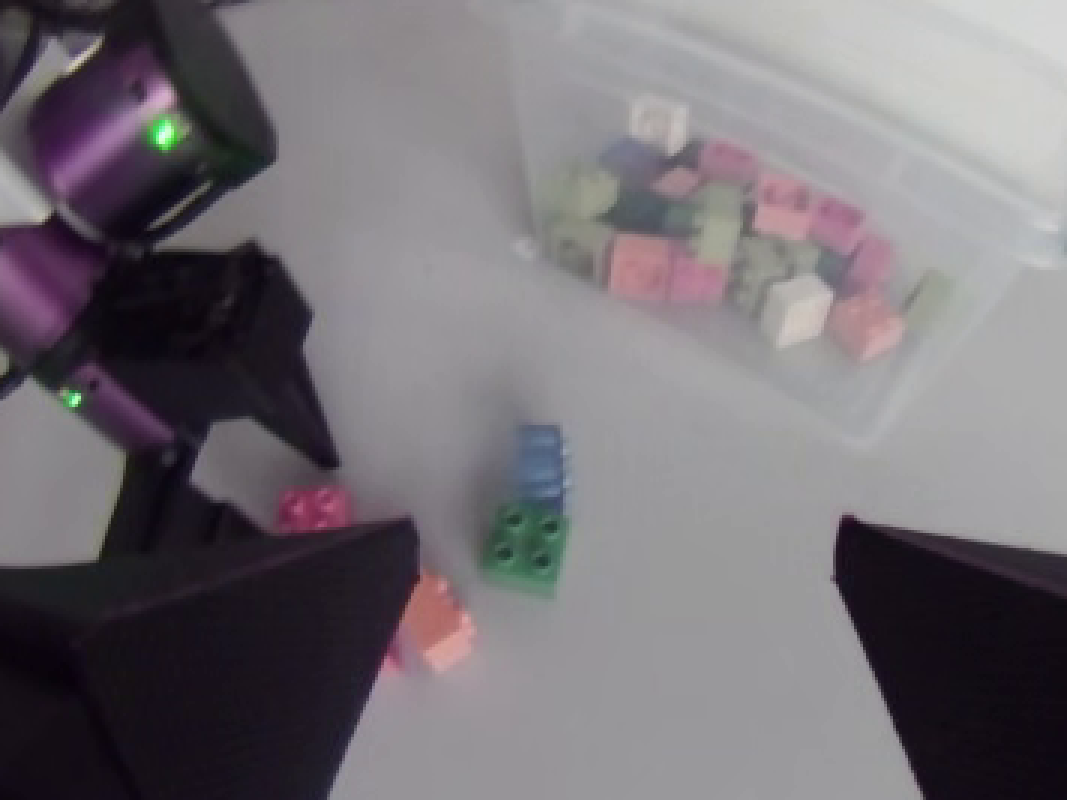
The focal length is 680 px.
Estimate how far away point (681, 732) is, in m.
0.25
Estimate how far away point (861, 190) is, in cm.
23.3
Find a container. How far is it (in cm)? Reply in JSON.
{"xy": [879, 151], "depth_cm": 21.2}
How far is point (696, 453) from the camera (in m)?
0.33
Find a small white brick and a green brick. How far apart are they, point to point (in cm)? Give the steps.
Small white brick: at (798, 301), depth: about 30.2 cm
Green brick: at (526, 546), depth: about 27.3 cm
Offset in the image plane: about 15.8 cm
Depth offset = 30.2 - 27.3 = 2.9 cm
Distance = sqrt(offset in the image plane^2 + depth offset^2) = sqrt(15.8^2 + 2.9^2) = 16.1 cm
